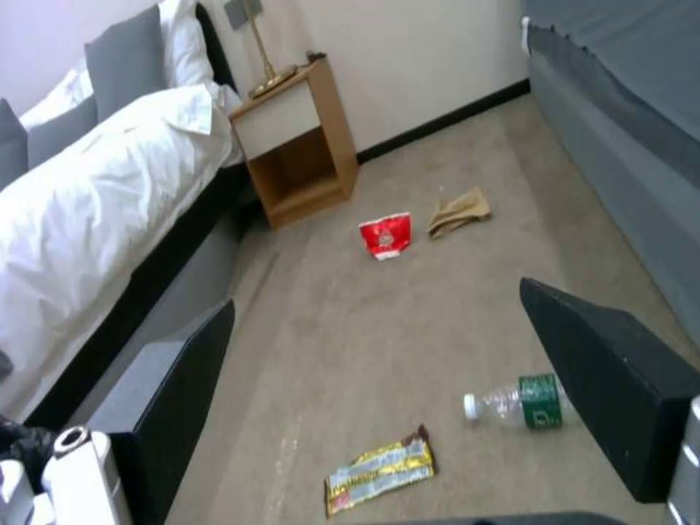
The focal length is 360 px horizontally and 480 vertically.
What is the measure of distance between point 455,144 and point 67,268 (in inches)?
53.09

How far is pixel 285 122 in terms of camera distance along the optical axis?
1.476m

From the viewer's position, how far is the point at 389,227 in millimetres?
1114

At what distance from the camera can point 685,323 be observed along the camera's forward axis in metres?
0.563

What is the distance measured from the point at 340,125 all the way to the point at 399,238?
2.342 ft

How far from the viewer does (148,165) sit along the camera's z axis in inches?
44.01

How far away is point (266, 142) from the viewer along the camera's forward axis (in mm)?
1526

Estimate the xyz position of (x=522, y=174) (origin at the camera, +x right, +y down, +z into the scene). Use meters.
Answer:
(0.546, -0.199, 1.123)

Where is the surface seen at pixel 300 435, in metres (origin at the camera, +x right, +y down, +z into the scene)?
(-0.104, 0.285, 0.769)

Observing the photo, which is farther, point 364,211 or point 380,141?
point 380,141

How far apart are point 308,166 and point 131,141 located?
2.898 feet

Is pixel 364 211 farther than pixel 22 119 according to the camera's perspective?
No

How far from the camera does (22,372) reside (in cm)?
70.8

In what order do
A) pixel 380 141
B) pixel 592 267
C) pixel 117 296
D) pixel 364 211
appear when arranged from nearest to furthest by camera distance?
1. pixel 592 267
2. pixel 117 296
3. pixel 364 211
4. pixel 380 141

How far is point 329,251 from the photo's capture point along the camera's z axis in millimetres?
1317

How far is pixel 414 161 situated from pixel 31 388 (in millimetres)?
1357

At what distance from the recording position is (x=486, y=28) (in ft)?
4.898

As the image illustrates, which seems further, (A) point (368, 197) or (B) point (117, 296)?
(A) point (368, 197)

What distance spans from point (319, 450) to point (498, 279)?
0.500 metres

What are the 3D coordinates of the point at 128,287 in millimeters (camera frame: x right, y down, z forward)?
(-628, 62, 1018)

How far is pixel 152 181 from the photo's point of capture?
110.7 cm

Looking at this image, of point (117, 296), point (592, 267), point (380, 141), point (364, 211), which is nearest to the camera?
point (592, 267)

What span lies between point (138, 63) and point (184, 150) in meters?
0.452
